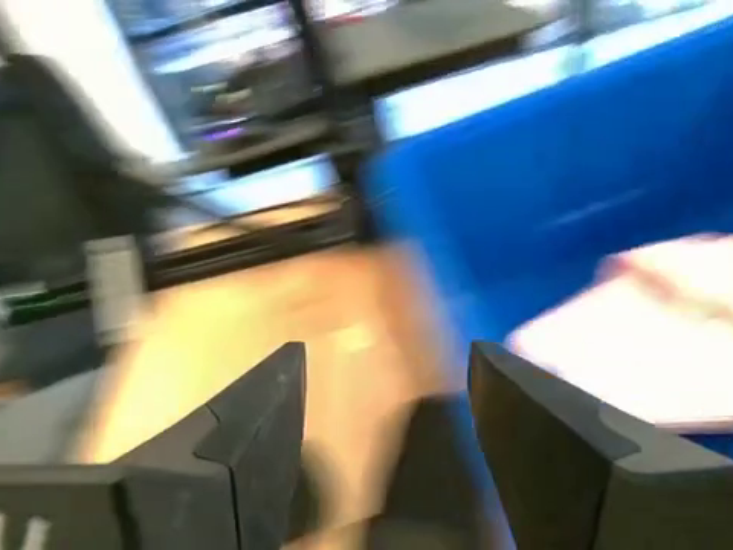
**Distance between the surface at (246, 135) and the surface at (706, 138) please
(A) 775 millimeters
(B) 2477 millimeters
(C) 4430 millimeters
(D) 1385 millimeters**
(A)

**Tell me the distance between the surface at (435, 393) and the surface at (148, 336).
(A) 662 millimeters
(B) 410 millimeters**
(B)

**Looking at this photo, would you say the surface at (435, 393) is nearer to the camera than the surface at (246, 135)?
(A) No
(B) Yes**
(B)

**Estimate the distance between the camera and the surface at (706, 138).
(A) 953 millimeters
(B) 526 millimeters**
(B)

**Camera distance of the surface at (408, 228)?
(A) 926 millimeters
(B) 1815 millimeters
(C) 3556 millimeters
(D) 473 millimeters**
(D)

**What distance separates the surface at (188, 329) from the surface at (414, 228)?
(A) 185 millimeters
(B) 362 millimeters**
(B)

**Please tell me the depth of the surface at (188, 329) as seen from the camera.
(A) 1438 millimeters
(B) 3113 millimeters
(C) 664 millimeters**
(C)

